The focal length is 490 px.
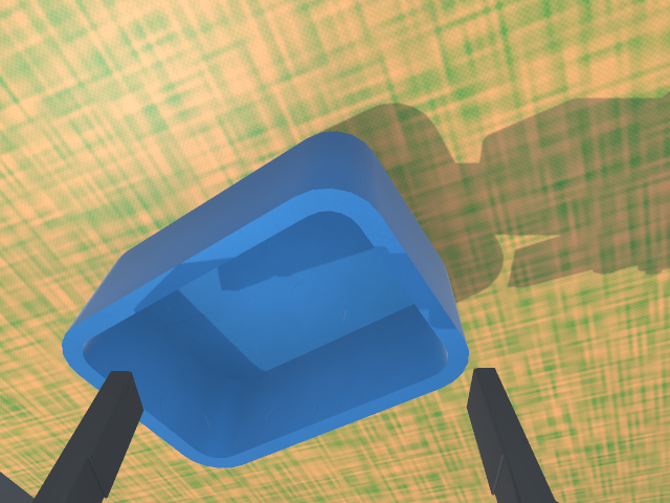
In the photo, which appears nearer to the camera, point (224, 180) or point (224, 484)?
point (224, 180)

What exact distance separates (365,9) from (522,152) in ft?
0.20

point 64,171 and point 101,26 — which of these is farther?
point 64,171

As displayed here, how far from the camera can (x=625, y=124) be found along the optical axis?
0.456 feet

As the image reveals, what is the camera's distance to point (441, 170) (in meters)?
0.15

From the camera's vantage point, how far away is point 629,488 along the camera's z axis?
23.7 cm

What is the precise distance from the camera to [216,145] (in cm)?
14.6

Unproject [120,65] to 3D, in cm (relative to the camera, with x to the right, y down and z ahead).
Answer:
(-5.9, -5.1, 13.4)

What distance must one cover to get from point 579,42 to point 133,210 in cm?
14.0

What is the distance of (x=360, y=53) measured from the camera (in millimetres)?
131

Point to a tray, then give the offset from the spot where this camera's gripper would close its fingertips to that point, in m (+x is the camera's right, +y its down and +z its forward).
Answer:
(276, 309), offset (-0.012, -0.017, 0.042)

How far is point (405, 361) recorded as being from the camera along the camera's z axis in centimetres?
15.5

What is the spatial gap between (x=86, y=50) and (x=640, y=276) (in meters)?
0.19

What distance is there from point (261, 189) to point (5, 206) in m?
0.09

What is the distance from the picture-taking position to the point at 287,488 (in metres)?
0.24

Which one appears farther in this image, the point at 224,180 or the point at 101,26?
the point at 224,180

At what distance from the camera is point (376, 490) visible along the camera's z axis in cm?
24.4

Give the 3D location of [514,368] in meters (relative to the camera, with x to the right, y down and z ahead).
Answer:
(0.071, 0.046, 0.194)
